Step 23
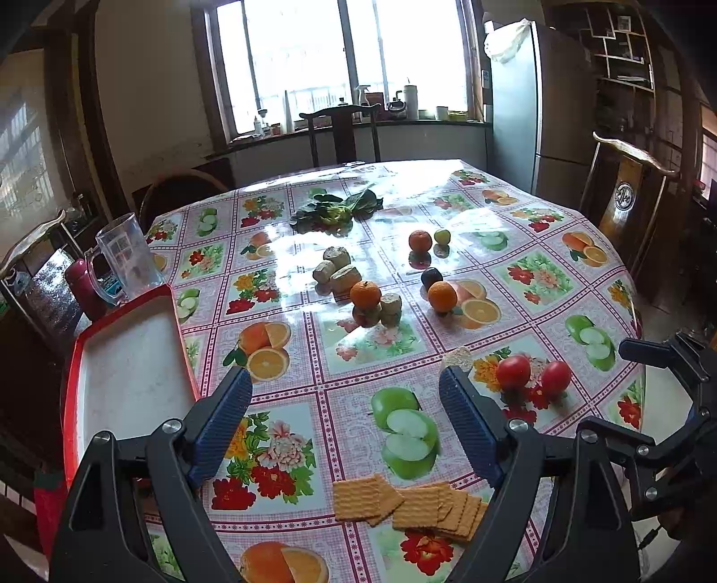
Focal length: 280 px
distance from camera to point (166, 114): 1.21 meters
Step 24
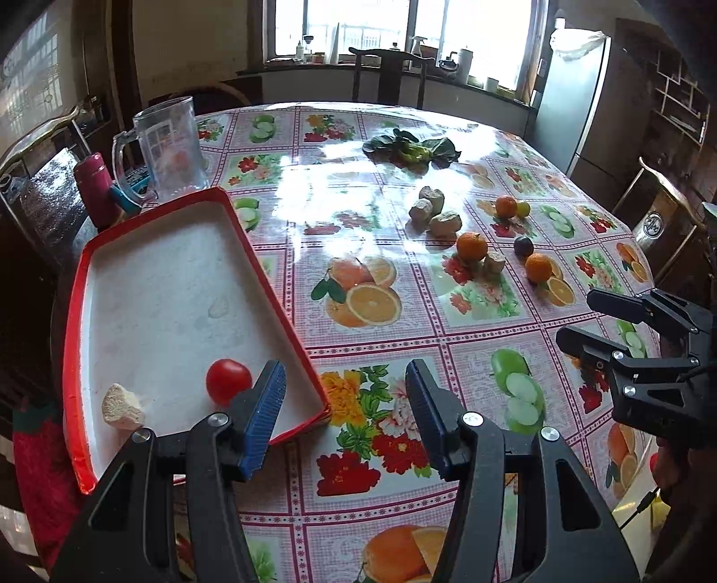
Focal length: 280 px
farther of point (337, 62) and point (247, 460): Point (337, 62)
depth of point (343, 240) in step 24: 0.29 meters
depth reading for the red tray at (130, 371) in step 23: 0.27 meters
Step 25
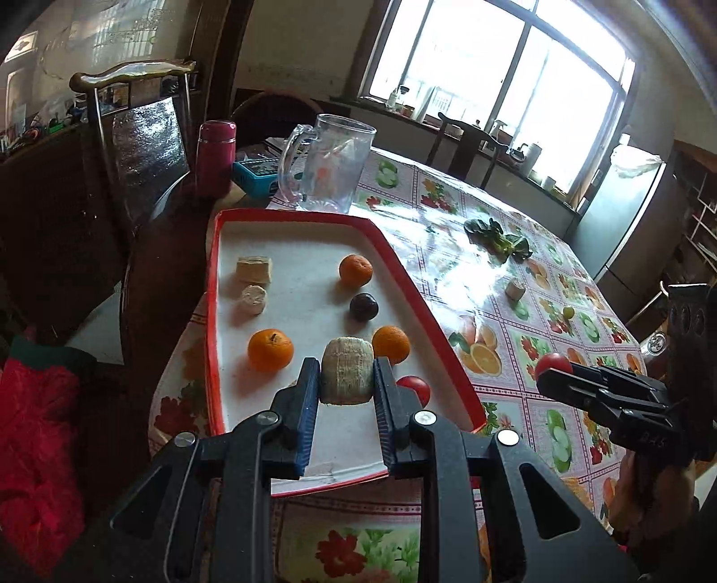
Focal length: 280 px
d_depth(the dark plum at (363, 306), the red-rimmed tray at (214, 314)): 0.05 meters
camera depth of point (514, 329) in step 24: 0.23 meters
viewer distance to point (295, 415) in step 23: 0.22 meters
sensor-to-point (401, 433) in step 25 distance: 0.07 meters
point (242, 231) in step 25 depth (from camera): 0.31 meters
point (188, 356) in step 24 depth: 0.19 meters
